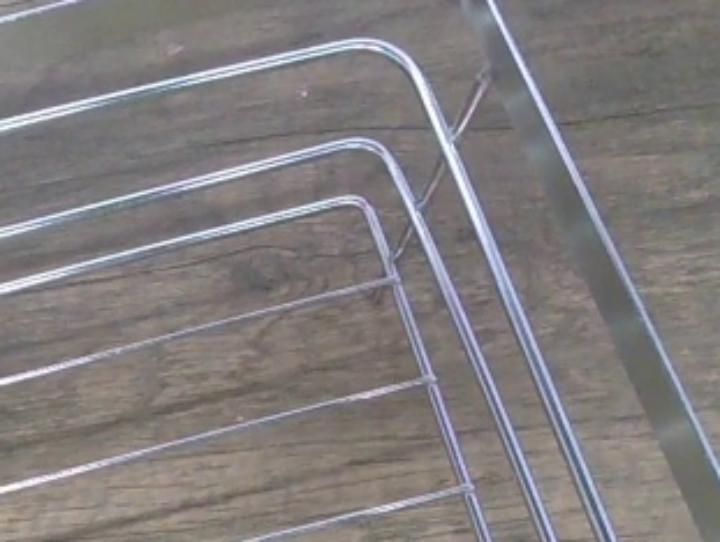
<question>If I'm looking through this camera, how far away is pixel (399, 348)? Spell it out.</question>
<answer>Two hundred seventy-four millimetres.</answer>
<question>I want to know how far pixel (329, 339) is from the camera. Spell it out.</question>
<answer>Two hundred seventy-four millimetres.</answer>
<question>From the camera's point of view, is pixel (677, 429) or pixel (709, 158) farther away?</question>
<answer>Pixel (709, 158).</answer>
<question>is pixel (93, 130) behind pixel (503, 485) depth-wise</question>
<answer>Yes.</answer>
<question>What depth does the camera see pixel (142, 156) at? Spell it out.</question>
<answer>Three hundred millimetres.</answer>
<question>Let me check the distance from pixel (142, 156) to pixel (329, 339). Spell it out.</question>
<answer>Ninety-one millimetres.</answer>
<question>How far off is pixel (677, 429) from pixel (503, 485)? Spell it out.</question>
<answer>One hundred nine millimetres.</answer>
